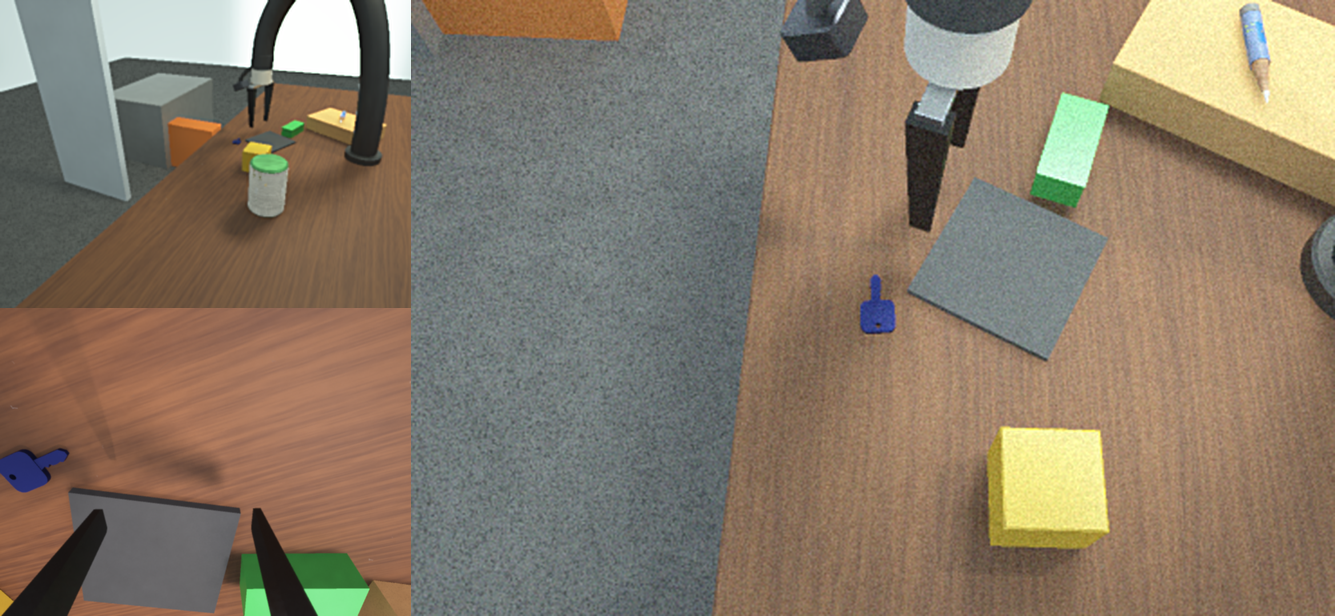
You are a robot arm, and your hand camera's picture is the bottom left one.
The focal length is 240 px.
In this photo, of the spot at pixel (24,400) and the spot at pixel (68,474), the more distant one is the spot at pixel (68,474).
Seen from the camera, the tile located at (156,550) lies at a depth of 7 inches.
Seen from the camera, the block located at (318,579) lies at a depth of 6 inches.
From the lens, the key located at (29,468) is about 6 inches away.
